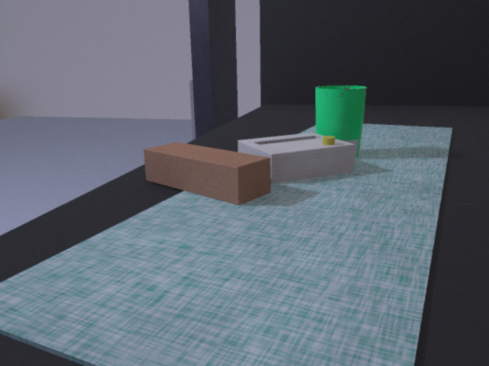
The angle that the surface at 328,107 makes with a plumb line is 2°.
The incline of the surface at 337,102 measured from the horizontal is 88°.
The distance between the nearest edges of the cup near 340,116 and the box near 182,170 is 14.6 centimeters.
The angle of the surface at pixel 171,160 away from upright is 0°.
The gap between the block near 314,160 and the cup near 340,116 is 0.6 centimeters.
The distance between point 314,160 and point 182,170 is 13.3 centimeters.
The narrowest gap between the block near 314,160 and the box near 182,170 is 2.4 centimeters.
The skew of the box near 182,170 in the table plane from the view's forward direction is 49°.
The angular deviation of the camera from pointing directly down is 74°.
